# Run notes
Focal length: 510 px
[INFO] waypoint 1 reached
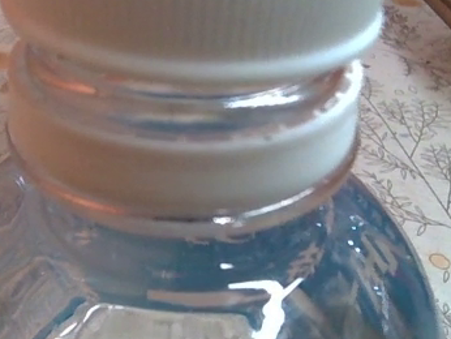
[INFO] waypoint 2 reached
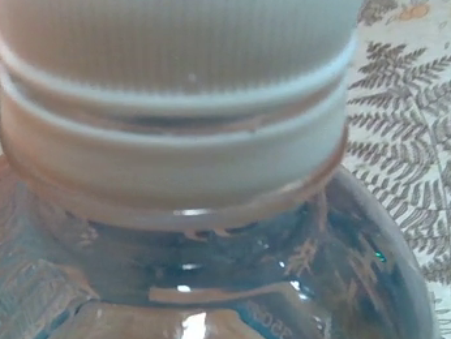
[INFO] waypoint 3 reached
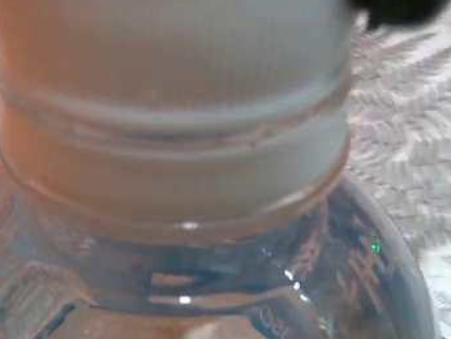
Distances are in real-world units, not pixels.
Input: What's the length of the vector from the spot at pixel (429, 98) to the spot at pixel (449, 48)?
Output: 0.035 metres.
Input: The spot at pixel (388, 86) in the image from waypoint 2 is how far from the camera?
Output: 0.290 metres.
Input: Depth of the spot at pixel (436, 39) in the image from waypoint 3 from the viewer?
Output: 0.279 metres.
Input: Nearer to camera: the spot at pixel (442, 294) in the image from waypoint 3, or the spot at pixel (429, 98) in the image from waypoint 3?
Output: The spot at pixel (442, 294) in the image from waypoint 3.
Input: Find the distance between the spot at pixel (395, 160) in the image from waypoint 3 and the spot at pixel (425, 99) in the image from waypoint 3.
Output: 0.038 metres.
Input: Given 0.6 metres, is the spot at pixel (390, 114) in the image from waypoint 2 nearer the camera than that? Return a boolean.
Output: True
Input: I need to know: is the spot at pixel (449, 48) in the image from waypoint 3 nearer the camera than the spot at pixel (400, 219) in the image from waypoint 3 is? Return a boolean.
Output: False
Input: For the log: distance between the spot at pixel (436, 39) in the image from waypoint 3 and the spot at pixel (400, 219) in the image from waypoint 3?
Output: 0.110 metres.
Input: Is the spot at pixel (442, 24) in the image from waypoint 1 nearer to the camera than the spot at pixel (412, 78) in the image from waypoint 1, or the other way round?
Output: The spot at pixel (412, 78) in the image from waypoint 1.
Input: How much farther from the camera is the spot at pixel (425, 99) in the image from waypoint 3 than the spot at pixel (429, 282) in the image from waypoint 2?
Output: 0.041 metres.
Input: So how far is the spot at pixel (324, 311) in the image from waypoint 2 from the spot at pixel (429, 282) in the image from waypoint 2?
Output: 0.175 metres.
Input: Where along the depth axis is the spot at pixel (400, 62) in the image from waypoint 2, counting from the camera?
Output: 0.298 metres.
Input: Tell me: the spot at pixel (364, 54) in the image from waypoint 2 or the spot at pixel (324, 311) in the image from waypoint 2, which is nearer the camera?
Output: The spot at pixel (324, 311) in the image from waypoint 2.
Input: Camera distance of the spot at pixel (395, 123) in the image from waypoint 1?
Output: 0.321 metres.
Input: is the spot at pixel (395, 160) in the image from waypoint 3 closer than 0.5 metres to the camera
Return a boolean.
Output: True
